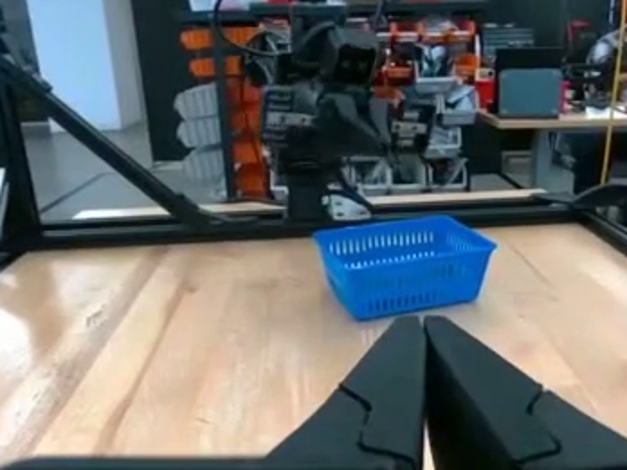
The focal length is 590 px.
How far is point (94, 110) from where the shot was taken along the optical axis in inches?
205.24

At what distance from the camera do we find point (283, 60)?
0.633 meters

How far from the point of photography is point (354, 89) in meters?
0.588

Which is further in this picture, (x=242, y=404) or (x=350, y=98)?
(x=350, y=98)

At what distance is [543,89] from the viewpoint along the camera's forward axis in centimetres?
237.1

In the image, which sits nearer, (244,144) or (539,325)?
(539,325)

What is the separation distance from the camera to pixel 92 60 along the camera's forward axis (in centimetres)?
512.9

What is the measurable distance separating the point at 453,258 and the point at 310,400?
0.647 feet

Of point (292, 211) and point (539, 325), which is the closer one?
point (539, 325)

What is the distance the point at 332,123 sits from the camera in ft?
1.880

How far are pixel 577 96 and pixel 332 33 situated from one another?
2.482m

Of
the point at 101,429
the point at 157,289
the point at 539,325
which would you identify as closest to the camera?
the point at 101,429

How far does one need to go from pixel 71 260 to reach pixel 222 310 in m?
0.272

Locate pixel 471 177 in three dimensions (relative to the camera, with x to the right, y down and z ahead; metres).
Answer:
(0.755, -0.274, 2.745)

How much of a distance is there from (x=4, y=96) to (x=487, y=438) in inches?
31.46

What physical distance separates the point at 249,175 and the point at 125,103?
8.859ft

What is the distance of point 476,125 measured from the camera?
8.775 ft

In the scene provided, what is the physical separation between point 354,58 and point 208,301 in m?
0.283

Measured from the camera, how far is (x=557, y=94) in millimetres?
2372

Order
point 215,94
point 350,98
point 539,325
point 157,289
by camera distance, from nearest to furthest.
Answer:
point 539,325 < point 350,98 < point 157,289 < point 215,94

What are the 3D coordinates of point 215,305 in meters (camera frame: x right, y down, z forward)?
(-0.096, 0.070, 0.588)

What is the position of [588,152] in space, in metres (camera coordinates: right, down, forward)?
(1.304, -0.393, 2.676)

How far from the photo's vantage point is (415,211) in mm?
835
